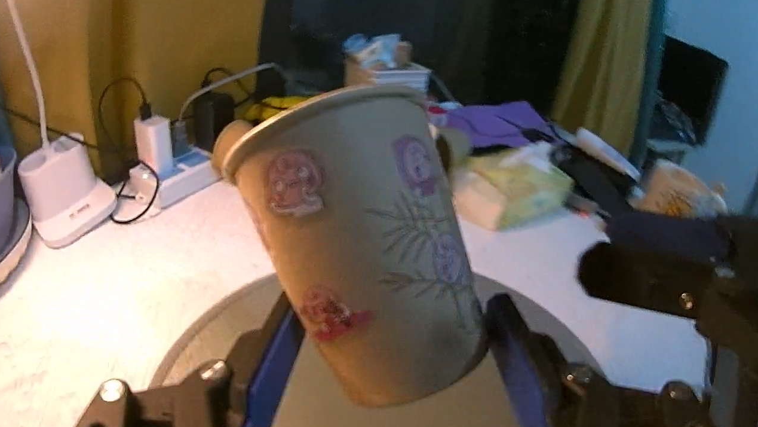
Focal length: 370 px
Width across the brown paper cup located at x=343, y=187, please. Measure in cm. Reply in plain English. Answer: 5.1 cm or so.
